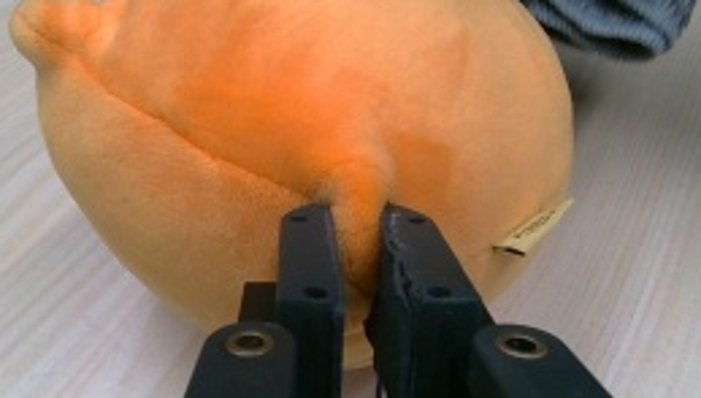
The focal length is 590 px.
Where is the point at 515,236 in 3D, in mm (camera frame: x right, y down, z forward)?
(37, 9, 135)

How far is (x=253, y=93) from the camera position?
0.104 m

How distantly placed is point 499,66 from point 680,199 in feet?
0.465

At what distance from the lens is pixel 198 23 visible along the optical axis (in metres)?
0.109

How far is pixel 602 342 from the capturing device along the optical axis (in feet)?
0.614

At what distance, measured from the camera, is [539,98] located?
135mm

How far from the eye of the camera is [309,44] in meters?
0.106

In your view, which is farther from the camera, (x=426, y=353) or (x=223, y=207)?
(x=223, y=207)

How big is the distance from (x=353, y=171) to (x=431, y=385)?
40mm

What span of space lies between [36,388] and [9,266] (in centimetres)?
5.3

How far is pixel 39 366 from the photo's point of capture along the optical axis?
6.92 inches

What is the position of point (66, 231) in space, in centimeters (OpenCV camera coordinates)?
(-10.7, 1.2, 21.3)

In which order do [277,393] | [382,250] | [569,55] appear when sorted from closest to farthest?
1. [277,393]
2. [382,250]
3. [569,55]

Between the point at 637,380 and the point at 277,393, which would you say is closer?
the point at 277,393

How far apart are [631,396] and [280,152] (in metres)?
0.135

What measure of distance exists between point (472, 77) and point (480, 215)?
0.092ft

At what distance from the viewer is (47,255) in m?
0.206

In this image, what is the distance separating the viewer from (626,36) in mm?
193

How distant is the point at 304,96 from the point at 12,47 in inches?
10.33

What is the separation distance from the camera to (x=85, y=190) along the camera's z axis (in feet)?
0.408

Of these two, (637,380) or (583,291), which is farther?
(583,291)

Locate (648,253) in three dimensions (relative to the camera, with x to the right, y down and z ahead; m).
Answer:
(0.103, 0.019, 0.212)

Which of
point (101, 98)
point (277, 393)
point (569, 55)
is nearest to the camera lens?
point (277, 393)
